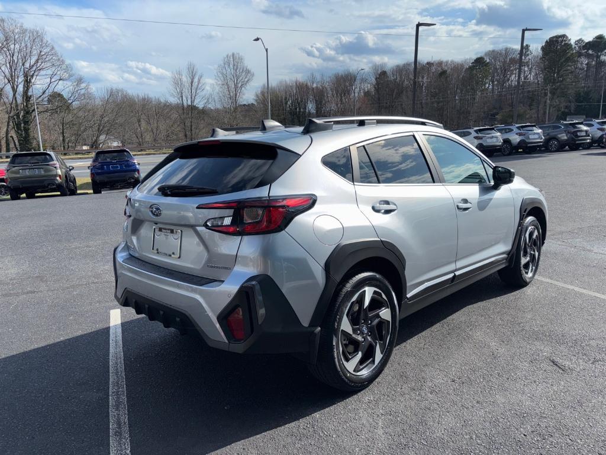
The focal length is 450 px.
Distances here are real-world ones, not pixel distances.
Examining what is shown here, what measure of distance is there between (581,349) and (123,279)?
11.5ft

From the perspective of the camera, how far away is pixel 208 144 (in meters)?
3.18

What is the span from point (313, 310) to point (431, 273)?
4.29 feet

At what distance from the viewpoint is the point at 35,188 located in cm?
1491

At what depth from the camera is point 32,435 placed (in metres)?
2.67

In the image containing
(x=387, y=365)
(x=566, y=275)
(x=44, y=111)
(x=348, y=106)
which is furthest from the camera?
(x=348, y=106)

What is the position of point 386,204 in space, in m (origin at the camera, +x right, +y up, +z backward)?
(0.58, 0.16, -3.17)

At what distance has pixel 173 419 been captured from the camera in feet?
9.18

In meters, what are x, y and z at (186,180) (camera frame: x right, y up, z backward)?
(-0.78, 0.32, -3.04)

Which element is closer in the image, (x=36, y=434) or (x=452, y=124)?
(x=36, y=434)

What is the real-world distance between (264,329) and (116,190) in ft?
53.0

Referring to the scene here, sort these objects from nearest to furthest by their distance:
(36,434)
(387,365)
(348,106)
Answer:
(36,434)
(387,365)
(348,106)

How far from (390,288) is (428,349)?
2.61ft

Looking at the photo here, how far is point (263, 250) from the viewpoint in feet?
8.34

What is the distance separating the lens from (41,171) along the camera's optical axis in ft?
48.6

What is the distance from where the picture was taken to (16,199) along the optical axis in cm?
1501

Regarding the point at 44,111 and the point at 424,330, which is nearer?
the point at 424,330

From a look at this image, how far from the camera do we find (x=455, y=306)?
454 cm

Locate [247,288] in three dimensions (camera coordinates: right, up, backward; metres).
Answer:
(-0.31, -0.34, -2.52)

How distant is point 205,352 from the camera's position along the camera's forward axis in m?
3.71

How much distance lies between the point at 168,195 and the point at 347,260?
1.24 metres

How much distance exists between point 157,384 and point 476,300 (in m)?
3.18
